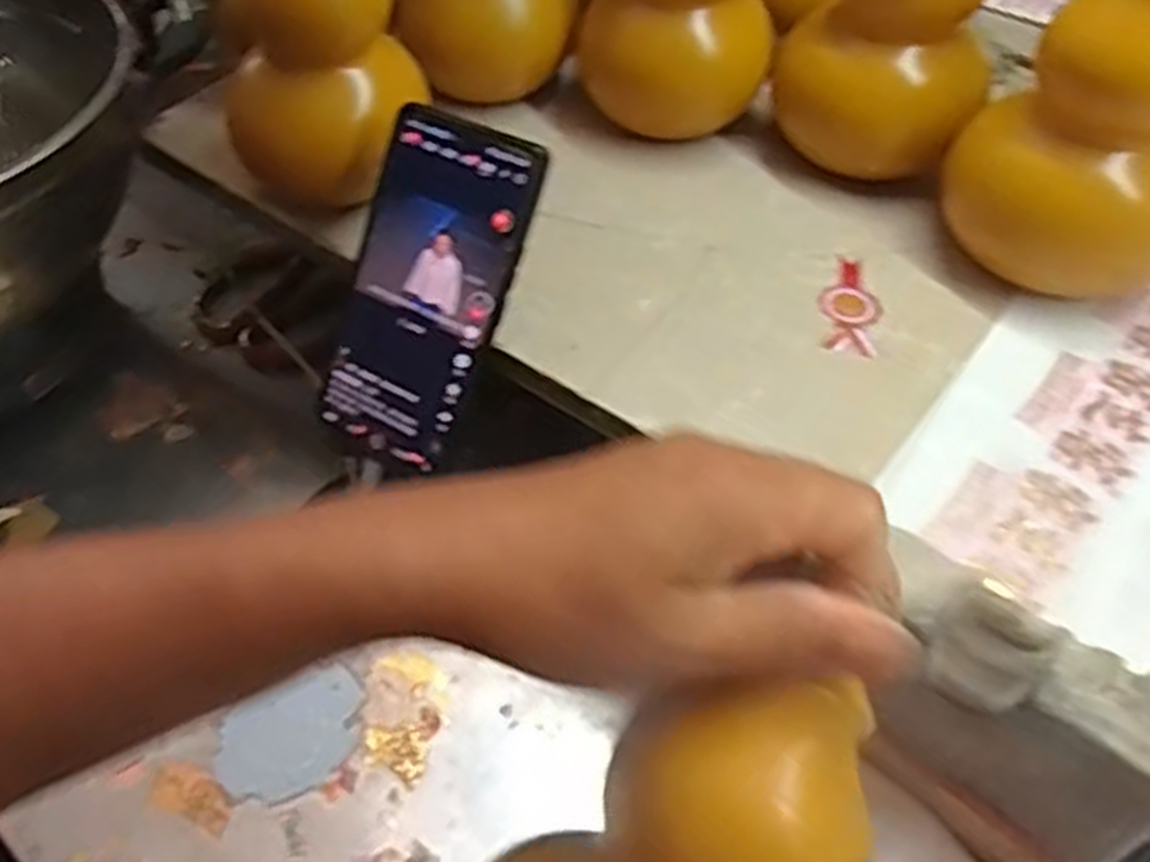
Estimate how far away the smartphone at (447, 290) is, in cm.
46.2
